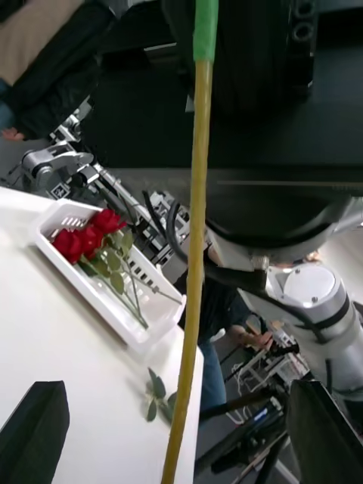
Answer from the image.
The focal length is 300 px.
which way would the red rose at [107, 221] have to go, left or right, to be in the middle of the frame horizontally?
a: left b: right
b
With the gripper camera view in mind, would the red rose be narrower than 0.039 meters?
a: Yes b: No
b
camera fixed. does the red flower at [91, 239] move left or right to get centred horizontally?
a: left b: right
b
